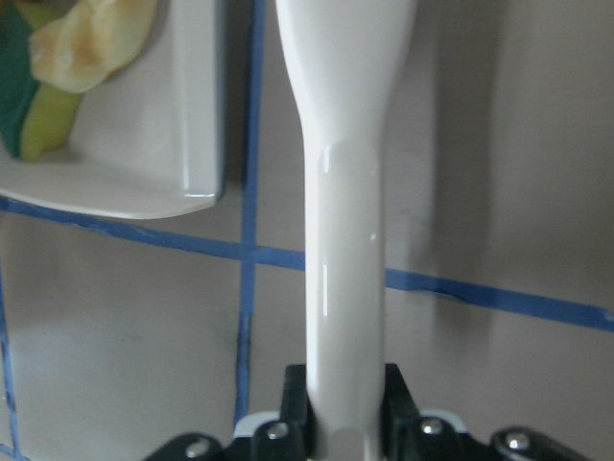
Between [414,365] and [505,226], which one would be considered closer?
[505,226]

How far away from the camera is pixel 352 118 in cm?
12.6

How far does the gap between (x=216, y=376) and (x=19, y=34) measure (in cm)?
23.5

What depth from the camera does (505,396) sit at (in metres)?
0.21

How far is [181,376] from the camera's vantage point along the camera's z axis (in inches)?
11.44

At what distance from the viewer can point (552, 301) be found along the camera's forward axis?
0.627 feet

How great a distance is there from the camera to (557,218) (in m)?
0.18

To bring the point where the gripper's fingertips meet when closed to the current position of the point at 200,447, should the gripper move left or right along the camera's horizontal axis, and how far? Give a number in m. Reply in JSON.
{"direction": "left", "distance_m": 0.037}

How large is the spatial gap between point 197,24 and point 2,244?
0.25 meters

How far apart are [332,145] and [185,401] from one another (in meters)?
0.23

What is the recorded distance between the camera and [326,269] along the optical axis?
0.425 feet

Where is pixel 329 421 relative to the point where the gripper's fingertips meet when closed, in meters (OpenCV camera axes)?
(-0.006, -0.003, -0.029)

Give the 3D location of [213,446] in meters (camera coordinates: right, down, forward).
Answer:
(-0.024, 0.052, 0.105)

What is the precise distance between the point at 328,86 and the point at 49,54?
0.673 feet

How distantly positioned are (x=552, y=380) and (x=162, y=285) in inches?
8.68

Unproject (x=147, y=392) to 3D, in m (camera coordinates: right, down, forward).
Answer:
(-0.115, 0.114, 0.307)

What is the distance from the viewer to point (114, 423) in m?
0.33

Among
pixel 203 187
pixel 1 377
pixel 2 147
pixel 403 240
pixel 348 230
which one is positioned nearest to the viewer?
pixel 348 230

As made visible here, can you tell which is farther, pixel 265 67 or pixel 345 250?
pixel 265 67

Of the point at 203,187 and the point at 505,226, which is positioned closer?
the point at 505,226

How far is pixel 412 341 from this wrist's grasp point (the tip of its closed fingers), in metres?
0.07

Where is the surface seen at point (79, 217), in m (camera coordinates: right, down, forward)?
(-0.159, -0.007, 0.302)

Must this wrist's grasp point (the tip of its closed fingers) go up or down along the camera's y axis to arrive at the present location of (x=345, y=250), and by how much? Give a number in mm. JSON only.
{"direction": "up", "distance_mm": 53}

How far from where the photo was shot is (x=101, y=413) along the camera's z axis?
13.04 inches

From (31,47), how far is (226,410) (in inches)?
9.70

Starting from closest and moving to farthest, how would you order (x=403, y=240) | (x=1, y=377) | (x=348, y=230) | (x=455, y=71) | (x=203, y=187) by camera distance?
(x=348, y=230) < (x=455, y=71) < (x=403, y=240) < (x=203, y=187) < (x=1, y=377)

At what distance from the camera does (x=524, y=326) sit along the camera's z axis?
198 millimetres
